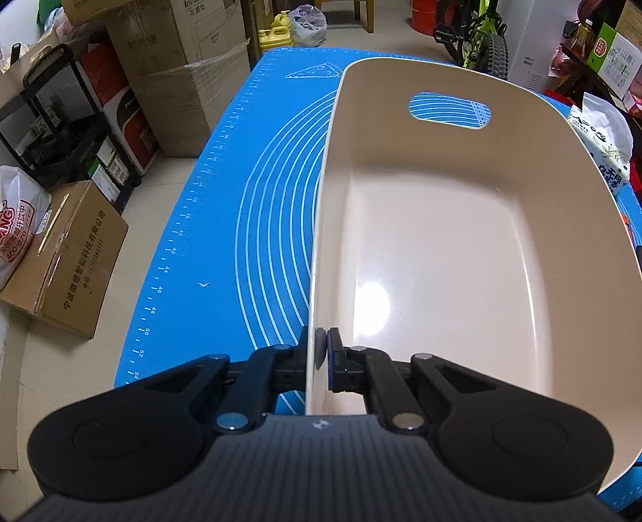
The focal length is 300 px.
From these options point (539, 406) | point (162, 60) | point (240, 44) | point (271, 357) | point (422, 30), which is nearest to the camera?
point (539, 406)

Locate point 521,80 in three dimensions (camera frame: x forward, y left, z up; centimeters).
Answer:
(100.8, -96.9, 88.2)

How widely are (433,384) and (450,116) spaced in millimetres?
380

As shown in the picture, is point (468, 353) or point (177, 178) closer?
point (468, 353)

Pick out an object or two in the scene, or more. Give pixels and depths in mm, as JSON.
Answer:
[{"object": "blue mat", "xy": [241, 201], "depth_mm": 277}, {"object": "beige plastic bin", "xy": [441, 241], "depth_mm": 252}]

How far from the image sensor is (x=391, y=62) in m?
0.197

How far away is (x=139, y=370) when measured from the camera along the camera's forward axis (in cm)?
20.3

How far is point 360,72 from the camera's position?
0.652 ft

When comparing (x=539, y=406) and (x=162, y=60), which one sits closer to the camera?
(x=539, y=406)

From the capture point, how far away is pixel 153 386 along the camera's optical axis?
0.070 metres

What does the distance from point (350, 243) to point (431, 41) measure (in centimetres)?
196.2

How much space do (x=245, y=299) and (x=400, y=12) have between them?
266.3cm

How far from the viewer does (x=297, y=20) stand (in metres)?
1.225

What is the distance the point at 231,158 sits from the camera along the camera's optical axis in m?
0.305

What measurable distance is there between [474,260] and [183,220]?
27.4 cm

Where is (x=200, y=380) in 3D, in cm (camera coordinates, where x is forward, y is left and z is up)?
(7.5, 3.4, -3.3)

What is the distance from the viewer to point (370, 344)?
211mm

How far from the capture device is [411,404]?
65 mm
